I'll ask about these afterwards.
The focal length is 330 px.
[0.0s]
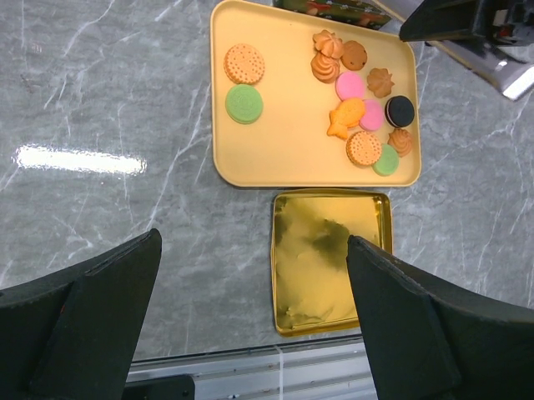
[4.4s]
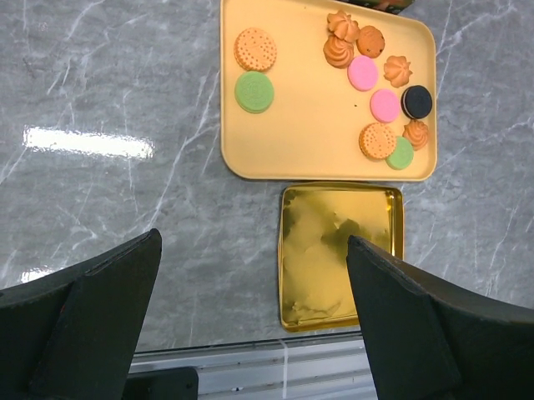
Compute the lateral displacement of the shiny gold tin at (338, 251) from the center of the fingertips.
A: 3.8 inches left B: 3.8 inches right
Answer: B
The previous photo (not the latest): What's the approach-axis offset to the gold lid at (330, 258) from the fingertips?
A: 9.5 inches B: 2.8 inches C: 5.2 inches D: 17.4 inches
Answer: C
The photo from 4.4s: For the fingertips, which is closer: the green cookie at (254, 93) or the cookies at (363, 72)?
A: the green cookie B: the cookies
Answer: A
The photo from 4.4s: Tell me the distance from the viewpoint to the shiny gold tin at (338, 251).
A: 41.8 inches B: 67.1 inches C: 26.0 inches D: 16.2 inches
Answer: D
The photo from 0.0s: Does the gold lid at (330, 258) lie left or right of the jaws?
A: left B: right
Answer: B
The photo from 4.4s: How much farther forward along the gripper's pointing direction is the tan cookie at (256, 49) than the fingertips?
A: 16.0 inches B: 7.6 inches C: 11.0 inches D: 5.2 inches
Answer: C
